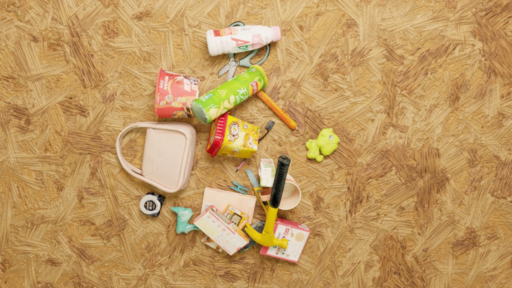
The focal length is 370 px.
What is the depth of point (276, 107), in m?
1.048
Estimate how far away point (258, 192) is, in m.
1.103
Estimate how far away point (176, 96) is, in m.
0.943
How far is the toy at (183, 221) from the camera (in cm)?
111.4
